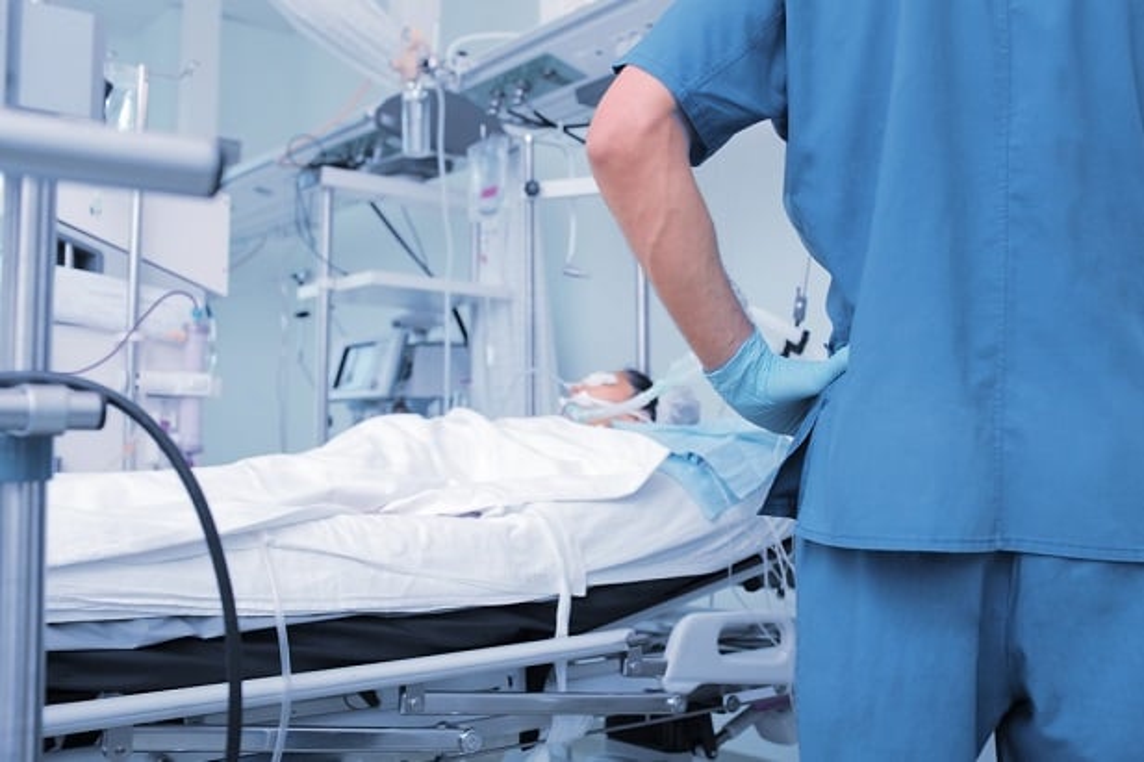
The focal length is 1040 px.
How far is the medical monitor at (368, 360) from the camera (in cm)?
377.0
